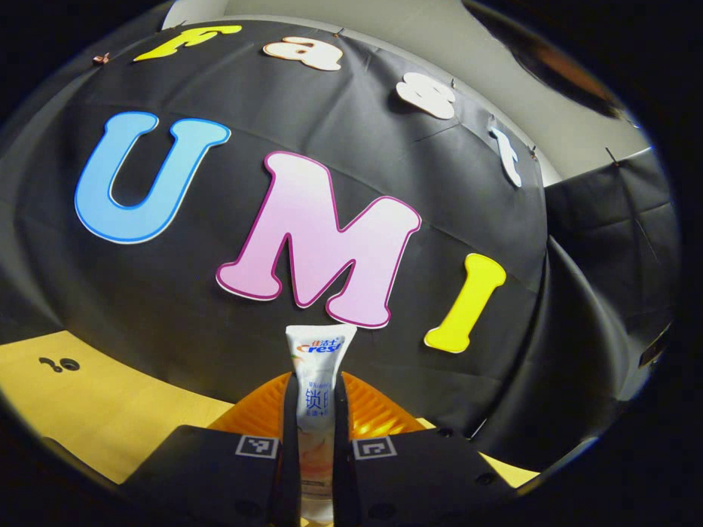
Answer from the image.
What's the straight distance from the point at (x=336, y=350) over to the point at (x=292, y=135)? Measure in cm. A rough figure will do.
46 centimeters

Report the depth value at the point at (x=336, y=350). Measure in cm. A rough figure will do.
14 centimeters

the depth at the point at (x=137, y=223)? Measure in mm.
297 millimeters

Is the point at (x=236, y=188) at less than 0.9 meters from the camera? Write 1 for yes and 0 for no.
1

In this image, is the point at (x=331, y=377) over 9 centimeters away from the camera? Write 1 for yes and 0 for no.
1

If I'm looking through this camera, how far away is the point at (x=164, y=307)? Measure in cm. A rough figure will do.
35 centimeters

